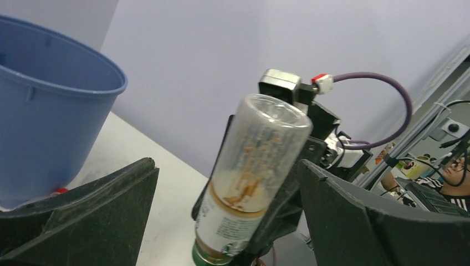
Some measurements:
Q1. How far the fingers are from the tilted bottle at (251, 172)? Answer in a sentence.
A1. Distance from the claw tips to the tilted bottle at (251, 172) is estimated at 2.3 centimeters.

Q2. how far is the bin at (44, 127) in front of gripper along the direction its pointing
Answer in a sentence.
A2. Along where the gripper points, the separation between its tips and the bin at (44, 127) is 15.3 centimeters.

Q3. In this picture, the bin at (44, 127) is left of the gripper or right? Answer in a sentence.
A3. With the gripper as reference, the bin at (44, 127) sits to the left.

